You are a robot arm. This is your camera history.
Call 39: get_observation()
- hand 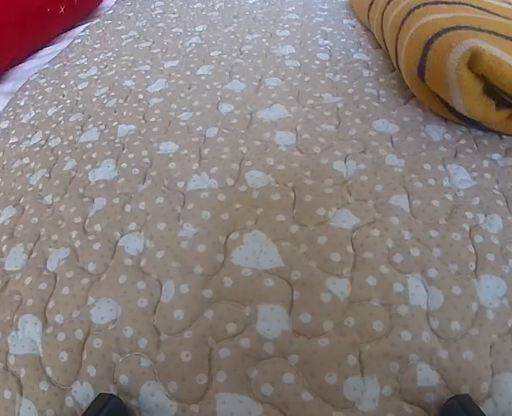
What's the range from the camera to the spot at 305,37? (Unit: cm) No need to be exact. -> 27 centimeters
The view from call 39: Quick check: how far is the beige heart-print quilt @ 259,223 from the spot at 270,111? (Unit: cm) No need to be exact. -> 8 centimeters
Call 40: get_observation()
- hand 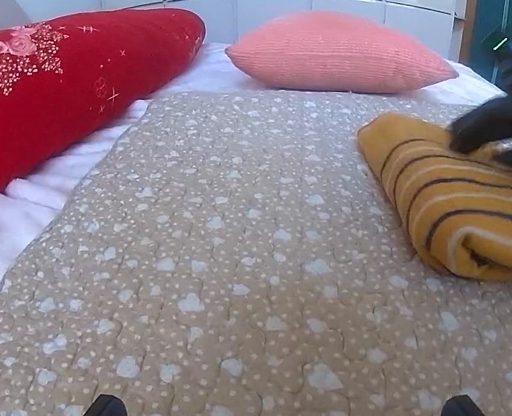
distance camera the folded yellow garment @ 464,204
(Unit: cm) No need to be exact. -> 21 centimeters
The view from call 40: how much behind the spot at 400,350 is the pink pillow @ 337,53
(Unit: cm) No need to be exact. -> 40 centimeters
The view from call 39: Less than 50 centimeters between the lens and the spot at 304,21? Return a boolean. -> true
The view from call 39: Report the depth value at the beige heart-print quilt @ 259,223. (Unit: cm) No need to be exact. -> 13 centimeters
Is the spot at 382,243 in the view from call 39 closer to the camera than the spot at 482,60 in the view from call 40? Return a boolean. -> true
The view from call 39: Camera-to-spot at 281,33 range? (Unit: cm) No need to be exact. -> 28 centimeters
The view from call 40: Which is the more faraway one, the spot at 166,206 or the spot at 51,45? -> the spot at 51,45
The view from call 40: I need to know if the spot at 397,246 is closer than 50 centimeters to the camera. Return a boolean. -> true
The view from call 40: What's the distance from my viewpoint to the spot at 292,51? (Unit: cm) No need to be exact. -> 59 centimeters
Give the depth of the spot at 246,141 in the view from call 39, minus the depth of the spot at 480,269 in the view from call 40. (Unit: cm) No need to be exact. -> -4 centimeters
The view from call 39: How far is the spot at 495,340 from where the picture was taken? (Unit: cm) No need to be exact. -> 9 centimeters
